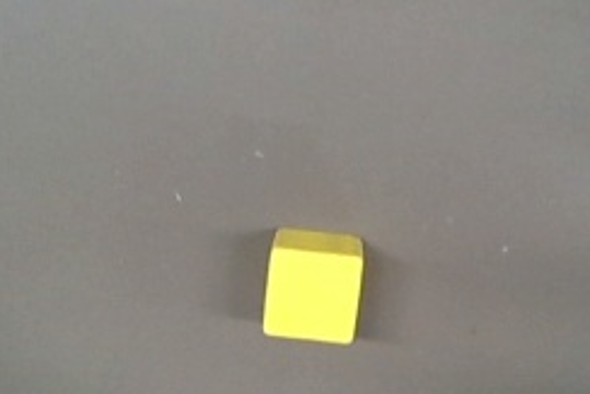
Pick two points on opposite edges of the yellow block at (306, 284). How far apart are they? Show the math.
Physical size ≈ 5.4 cm
Edge pixels: (263, 280), (364, 291)
Size in pixels = √((364 − 263)² + (291 − 280)²) = 102 px
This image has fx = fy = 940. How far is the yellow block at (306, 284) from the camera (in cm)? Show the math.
Depth = focal length × physical size / size in pixels = 940 × 5.4 / 102 = 49.8 cm
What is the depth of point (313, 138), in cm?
53.7
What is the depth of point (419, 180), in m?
0.538
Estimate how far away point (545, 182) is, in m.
0.535
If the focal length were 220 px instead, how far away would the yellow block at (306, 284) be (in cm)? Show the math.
Depth = focal length × physical size / size in pixels = 220 × 5.4 / 102 = 11.6 cm
